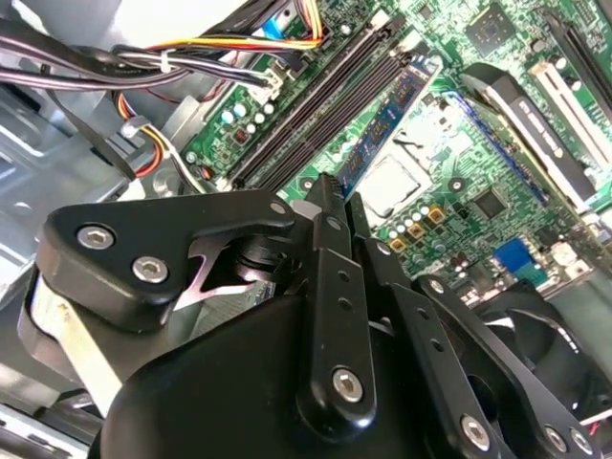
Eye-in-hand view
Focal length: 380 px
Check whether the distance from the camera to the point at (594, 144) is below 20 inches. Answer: yep
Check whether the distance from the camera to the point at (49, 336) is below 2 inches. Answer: nope
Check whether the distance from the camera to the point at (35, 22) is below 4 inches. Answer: nope
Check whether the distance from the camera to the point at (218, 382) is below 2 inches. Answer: nope
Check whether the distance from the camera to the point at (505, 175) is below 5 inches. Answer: nope
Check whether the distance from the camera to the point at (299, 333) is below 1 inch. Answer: nope
